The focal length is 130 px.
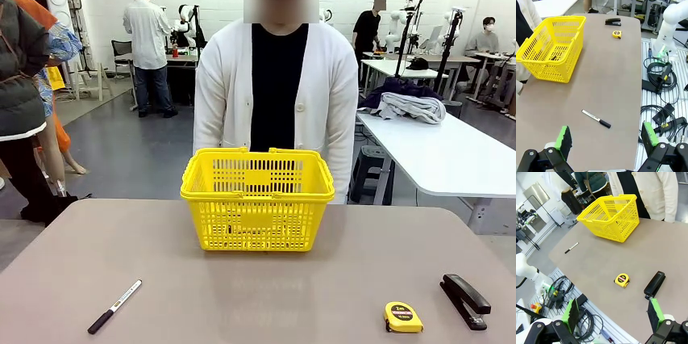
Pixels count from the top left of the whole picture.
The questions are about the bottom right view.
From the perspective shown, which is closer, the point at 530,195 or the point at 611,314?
the point at 611,314

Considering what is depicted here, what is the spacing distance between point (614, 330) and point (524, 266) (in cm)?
76.3

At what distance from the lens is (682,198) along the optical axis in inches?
83.73

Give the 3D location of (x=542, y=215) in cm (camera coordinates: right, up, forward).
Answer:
(-207.5, 146.2, 402.5)

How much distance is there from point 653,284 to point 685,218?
1942 mm

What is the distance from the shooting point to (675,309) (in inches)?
15.21

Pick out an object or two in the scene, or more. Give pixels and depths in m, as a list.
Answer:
- stapler (654, 283): 0.448 m

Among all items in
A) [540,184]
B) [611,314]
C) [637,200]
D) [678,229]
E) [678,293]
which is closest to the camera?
[678,293]

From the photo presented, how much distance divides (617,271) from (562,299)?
0.517 meters

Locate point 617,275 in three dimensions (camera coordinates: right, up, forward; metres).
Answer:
(0.076, -0.083, 0.616)

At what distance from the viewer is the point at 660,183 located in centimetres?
62.9

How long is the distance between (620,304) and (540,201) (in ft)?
14.527

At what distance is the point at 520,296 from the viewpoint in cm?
299.4

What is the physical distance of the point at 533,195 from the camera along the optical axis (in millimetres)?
3533

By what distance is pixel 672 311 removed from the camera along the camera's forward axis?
0.386 meters

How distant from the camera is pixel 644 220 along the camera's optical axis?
0.774m

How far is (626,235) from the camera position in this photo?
0.724m

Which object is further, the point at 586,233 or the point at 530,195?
the point at 530,195
